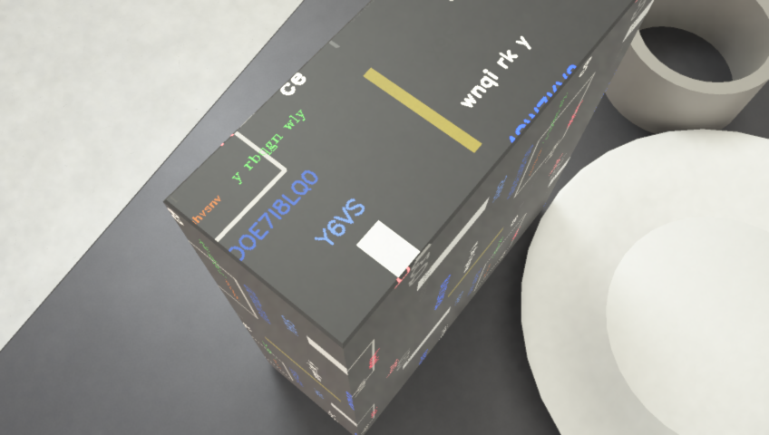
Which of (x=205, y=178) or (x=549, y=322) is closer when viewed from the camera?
(x=205, y=178)

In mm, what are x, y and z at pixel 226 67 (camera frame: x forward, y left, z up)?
(1284, 287, 272)

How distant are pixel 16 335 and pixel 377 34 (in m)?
0.28

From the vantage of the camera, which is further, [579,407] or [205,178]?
[579,407]

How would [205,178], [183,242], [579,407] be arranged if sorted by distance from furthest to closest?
[183,242] > [579,407] > [205,178]

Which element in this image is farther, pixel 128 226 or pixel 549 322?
pixel 128 226

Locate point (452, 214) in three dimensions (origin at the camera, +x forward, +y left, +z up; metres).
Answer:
(0.181, -0.018, 0.001)

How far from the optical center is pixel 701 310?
14.91 inches

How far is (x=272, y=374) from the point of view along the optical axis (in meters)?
0.37

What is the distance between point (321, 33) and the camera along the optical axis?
0.45 m

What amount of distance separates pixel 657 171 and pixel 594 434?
0.503ft

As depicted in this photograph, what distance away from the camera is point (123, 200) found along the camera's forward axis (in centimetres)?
117.6

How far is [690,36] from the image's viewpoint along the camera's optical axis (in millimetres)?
455

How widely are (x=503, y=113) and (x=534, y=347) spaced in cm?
19.1

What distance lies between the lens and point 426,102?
19.4 centimetres

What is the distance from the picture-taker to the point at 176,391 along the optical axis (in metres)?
0.36

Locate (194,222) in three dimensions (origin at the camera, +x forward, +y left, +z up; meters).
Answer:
(0.179, 0.048, -0.001)

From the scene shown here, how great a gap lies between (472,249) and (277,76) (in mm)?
232

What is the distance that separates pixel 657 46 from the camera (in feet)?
1.48

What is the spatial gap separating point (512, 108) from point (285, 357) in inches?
5.69

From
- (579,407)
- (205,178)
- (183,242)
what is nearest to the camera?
(205,178)

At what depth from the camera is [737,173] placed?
0.40 m
